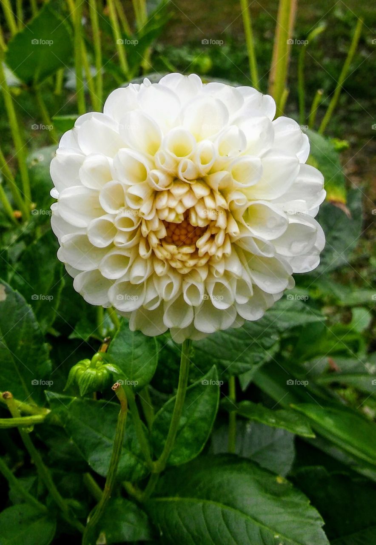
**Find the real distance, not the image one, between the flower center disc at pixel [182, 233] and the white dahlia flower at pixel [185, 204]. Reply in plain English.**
That's roughly 14 millimeters.

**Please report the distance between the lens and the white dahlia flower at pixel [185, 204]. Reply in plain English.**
Maybe 274 millimeters.

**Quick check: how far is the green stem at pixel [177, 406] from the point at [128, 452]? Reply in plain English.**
That's roughly 41 millimeters.

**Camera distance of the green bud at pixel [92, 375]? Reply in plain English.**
Roughly 275 millimeters.

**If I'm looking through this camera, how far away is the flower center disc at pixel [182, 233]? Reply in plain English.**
About 284 millimeters.

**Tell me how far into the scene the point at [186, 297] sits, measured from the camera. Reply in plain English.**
277 millimeters or so.

